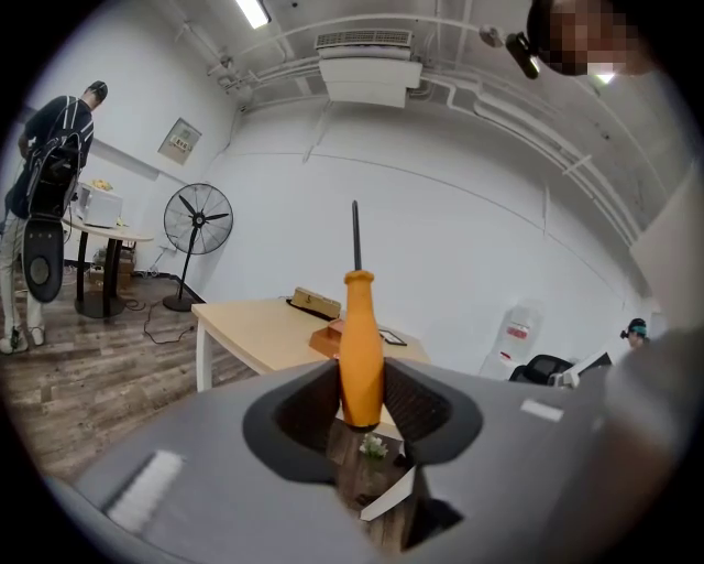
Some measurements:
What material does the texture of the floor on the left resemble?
Wood
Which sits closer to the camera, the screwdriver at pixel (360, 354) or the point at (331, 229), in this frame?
Of the screwdriver at pixel (360, 354) and the point at (331, 229), nearest the camera position is the screwdriver at pixel (360, 354).
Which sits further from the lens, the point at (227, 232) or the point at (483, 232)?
Of the point at (483, 232) and the point at (227, 232), the one farther from the camera is the point at (227, 232).
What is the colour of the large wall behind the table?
The large wall behind the table is white.
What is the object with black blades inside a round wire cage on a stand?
A pedestal fan
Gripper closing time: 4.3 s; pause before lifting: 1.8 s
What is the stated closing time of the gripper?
The stated closing time of the gripper is 4.3 s.
